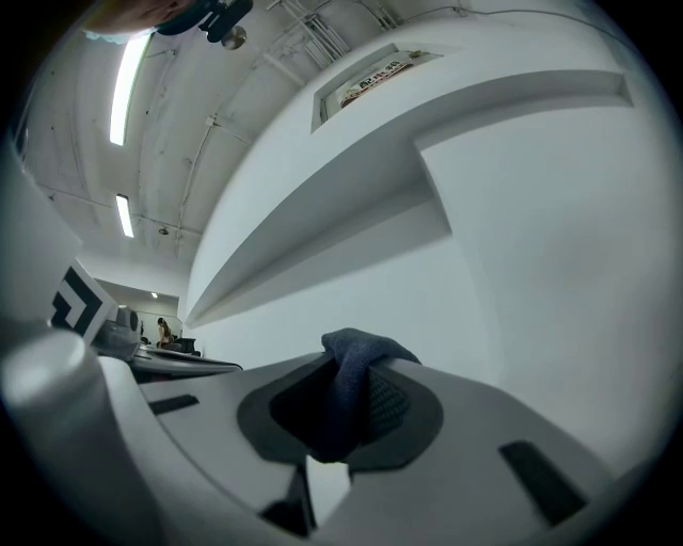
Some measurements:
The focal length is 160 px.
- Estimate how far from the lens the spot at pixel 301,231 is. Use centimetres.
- 46.1 cm
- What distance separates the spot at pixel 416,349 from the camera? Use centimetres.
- 26.9 cm
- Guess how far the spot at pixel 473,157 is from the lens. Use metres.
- 0.162 m
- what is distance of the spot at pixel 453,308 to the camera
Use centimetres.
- 24.7 cm
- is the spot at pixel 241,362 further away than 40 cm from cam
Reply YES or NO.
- YES
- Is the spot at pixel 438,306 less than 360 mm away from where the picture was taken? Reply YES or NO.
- YES
